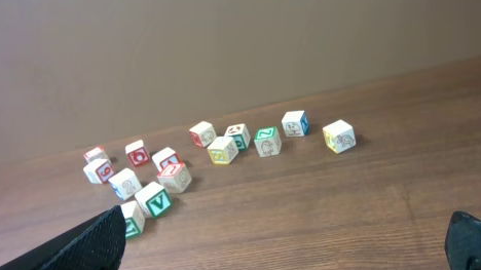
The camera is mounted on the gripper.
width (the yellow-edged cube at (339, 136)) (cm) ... 4.0
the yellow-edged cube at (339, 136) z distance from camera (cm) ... 43.5
